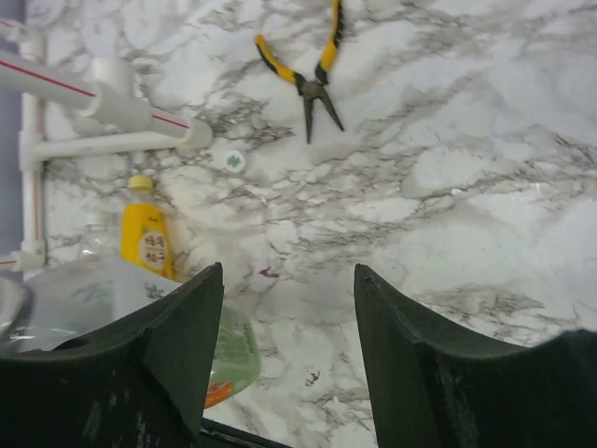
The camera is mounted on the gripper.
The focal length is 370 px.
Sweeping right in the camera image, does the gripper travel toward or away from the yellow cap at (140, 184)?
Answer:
Away from.
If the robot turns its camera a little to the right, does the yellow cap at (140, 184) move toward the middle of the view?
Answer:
No.
